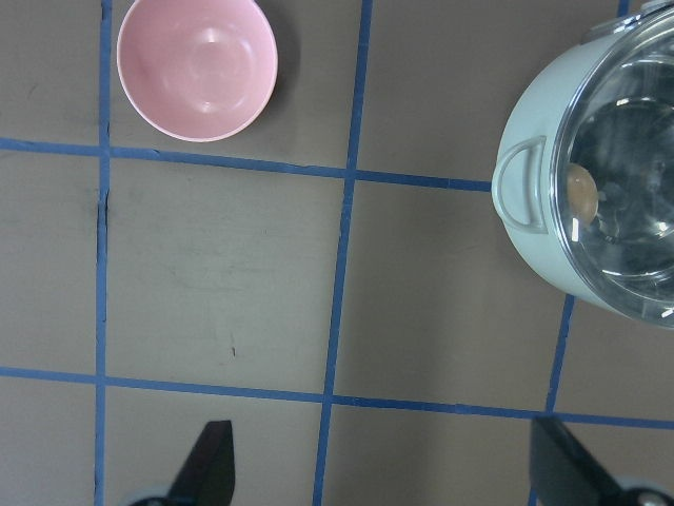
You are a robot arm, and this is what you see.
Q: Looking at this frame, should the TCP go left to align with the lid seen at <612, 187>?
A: no
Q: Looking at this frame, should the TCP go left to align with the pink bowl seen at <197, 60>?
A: yes
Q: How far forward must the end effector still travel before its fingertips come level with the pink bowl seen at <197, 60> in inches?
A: roughly 12.4 inches
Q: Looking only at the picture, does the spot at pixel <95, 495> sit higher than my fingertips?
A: no
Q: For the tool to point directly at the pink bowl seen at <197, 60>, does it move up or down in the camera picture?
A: up
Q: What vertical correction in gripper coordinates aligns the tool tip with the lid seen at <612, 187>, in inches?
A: 3.5 inches up
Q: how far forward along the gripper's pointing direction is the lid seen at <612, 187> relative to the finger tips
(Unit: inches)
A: roughly 11.7 inches
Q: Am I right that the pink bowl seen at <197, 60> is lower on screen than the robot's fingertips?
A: no
